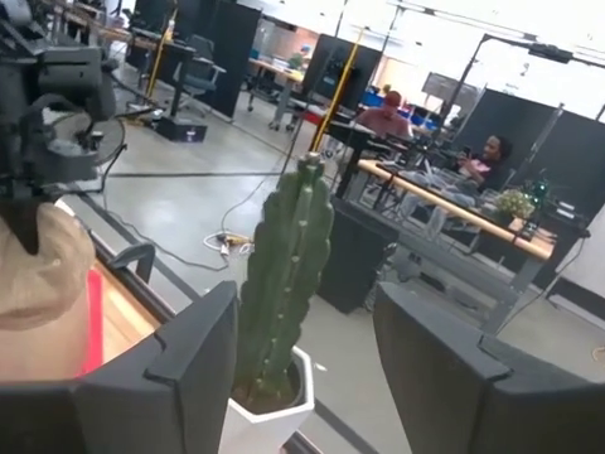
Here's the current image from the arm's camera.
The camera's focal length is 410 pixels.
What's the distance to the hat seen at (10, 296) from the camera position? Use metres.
around 0.40 meters

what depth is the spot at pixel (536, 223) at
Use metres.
around 2.58 meters

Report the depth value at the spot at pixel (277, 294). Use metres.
around 0.37 meters

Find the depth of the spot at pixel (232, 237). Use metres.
around 3.07 meters

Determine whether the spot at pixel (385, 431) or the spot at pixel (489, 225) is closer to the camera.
the spot at pixel (385, 431)

